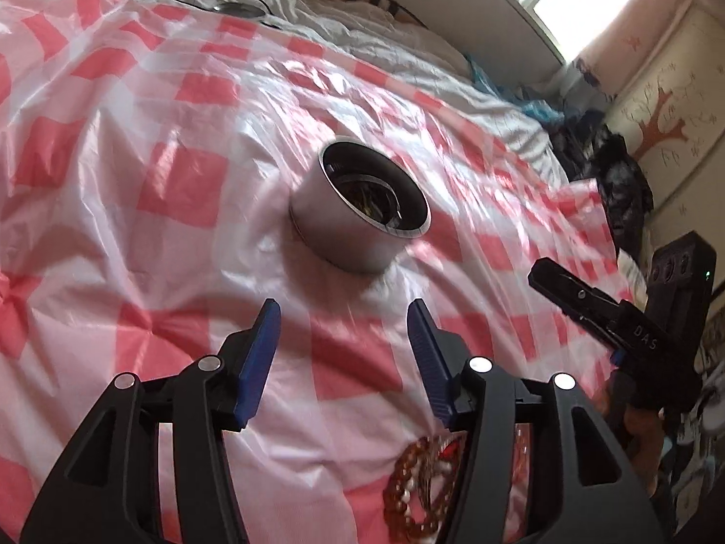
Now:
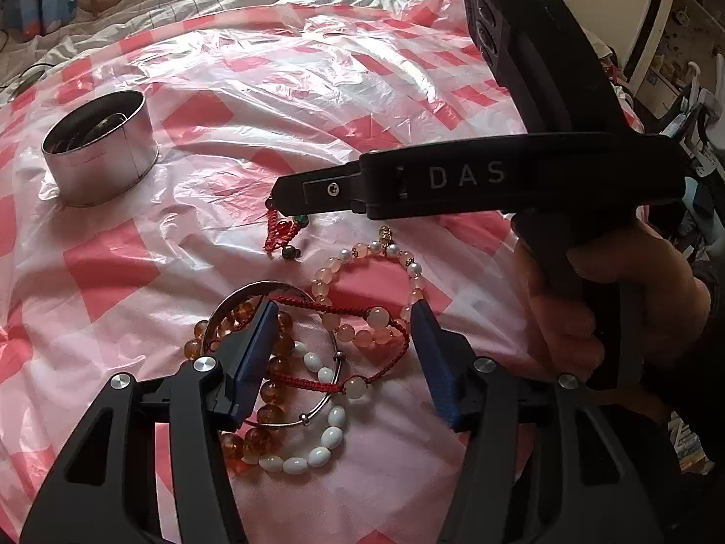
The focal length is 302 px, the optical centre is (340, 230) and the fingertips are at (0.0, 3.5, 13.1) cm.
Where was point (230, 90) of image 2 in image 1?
[462, 228]
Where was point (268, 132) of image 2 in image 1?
[480, 295]
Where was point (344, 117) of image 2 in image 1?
[517, 309]
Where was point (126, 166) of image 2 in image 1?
[386, 257]
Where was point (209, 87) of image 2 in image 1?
[448, 210]
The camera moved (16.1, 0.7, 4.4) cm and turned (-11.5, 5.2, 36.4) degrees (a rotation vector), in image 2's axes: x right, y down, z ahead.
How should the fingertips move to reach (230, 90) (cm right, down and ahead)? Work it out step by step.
Same point in image 1: (462, 228)
Lens distortion: too large to triangulate
Depth ≈ 25.2 cm
Right of the camera ≈ -10.5 cm
Down from the camera ≈ -13.4 cm
From the fingertips = (right, down, depth) - fingertips = (-10.5, -13.4, 25.2) - (0.0, 3.5, 13.1) = (-10.5, -16.9, 12.1) cm
Is that point where the fingertips would close? no
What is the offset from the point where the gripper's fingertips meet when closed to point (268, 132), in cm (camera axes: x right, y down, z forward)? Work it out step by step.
Same point in image 1: (480, 295)
Lens distortion: too large to triangulate
Depth ≈ 22.5 cm
Right of the camera ≈ -5.6 cm
Down from the camera ≈ -7.7 cm
From the fingertips = (right, down, depth) - fingertips = (-5.6, -7.7, 22.5) - (0.0, 3.5, 13.1) = (-5.6, -11.2, 9.4) cm
Is that point where the fingertips would close? no
